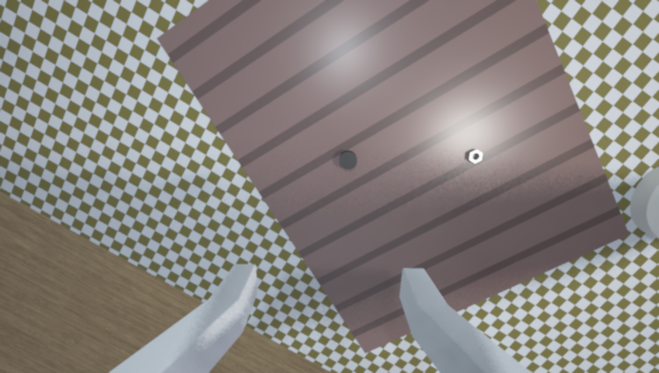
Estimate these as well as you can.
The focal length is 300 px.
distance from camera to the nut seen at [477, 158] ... 32.4 centimetres.
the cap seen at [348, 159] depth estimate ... 32.2 centimetres.
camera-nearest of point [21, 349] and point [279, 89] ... Point [279, 89].
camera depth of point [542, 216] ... 34.0 centimetres.
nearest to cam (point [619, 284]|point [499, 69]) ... Point [499, 69].
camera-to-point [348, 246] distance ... 36.0 centimetres.
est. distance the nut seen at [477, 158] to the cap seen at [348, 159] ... 14.2 centimetres.
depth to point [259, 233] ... 36.3 centimetres.
